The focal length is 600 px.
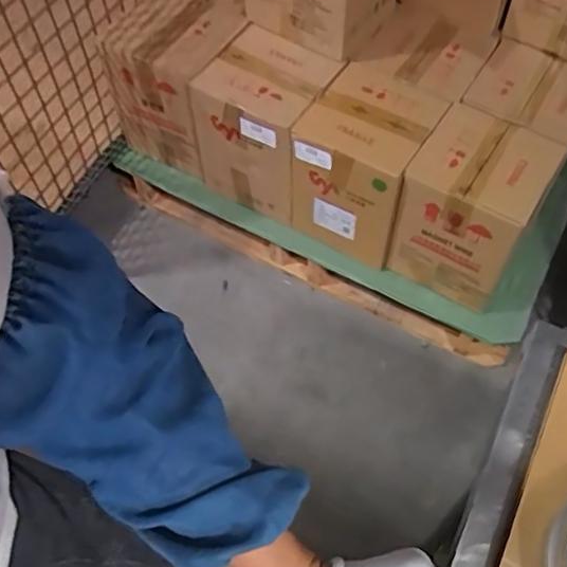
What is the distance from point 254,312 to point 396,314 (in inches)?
11.92

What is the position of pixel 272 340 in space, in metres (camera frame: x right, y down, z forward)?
(-0.021, 0.121, 1.259)

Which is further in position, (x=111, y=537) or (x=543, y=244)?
(x=543, y=244)

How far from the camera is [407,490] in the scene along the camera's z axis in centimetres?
108.9

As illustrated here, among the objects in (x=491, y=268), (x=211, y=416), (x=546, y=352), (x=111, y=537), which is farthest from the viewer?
(x=491, y=268)

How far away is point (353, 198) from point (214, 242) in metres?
0.397

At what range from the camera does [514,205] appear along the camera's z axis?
3.281 feet

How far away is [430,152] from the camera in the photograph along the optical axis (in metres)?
1.071

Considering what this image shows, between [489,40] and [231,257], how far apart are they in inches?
26.88

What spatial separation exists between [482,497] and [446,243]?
71.1 centimetres

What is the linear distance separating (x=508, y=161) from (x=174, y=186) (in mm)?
706

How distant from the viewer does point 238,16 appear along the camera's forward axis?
4.112ft

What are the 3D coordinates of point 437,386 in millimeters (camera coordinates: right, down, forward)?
(316, 212, 1195)

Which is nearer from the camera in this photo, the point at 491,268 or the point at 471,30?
the point at 491,268

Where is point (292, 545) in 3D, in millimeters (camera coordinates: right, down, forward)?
(5, 158, 350)

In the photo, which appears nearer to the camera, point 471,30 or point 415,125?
point 415,125

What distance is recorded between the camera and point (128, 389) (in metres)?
0.355

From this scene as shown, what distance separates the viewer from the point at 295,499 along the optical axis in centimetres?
35.1

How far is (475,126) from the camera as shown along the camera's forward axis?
3.655 feet

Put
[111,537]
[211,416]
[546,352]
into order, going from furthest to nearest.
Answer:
1. [546,352]
2. [111,537]
3. [211,416]

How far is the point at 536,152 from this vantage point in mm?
1079

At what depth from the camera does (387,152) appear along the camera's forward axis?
106.4cm

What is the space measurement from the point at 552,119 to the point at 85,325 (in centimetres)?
106.6
